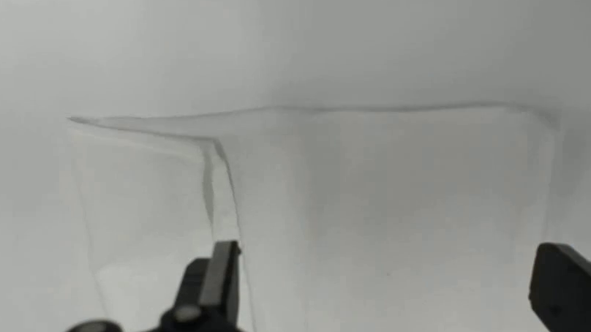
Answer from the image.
How far does the surface at 69,17 lie from the point of view of this shot?
Options: 0.078 metres | 0.679 metres | 0.330 metres | 0.161 metres
0.330 metres
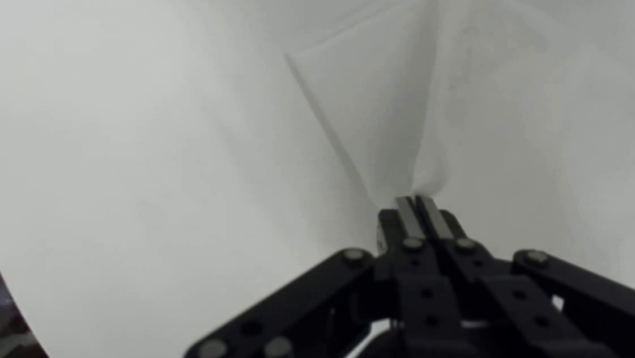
How far does the surface at 306,36 lie from the point of view of this shot?
Options: 0.150 metres | 0.499 metres | 0.274 metres
0.274 metres
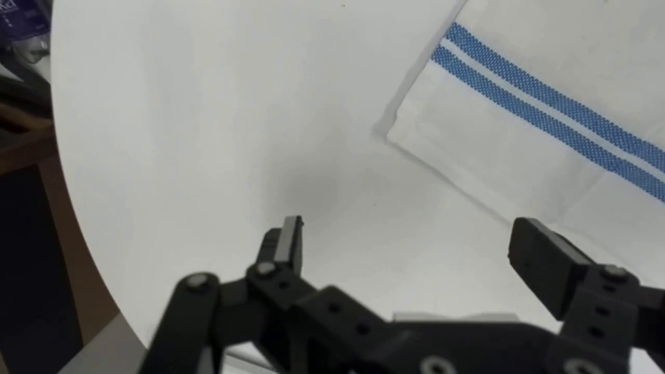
How far does the surface at 124,226 lie from the point of view of this shot?
Options: 0.674 metres | 0.158 metres | 0.257 metres | 0.416 metres
0.416 metres
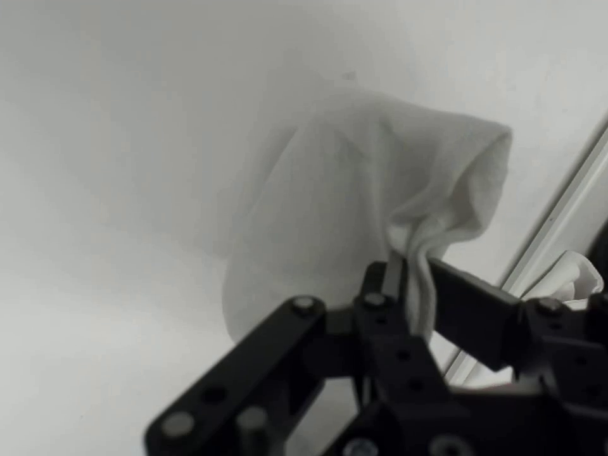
How far does the surface at 425,56 lie from the point of view of this shot?
Options: 0.135 metres | 0.081 metres | 0.225 metres | 0.375 metres
0.375 metres
